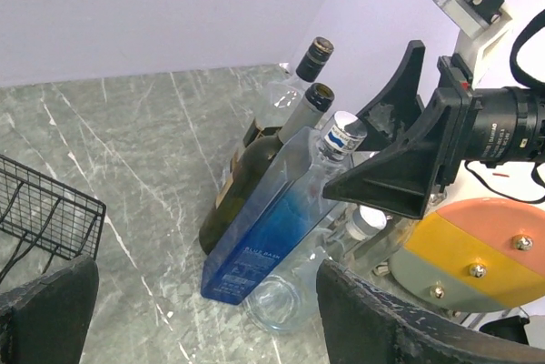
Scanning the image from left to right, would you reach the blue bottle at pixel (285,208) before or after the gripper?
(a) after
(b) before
a
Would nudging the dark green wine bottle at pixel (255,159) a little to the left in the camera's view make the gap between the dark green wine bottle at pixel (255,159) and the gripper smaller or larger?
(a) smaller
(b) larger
a
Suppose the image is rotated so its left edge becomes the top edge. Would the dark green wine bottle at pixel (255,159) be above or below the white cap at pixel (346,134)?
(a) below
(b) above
b
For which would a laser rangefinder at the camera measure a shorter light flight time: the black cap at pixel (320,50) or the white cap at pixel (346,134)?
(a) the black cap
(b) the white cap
b
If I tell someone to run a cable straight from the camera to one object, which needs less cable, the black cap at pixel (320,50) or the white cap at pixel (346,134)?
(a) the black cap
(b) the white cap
b
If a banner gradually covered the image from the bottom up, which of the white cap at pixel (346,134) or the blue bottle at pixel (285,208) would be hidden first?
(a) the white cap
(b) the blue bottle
b
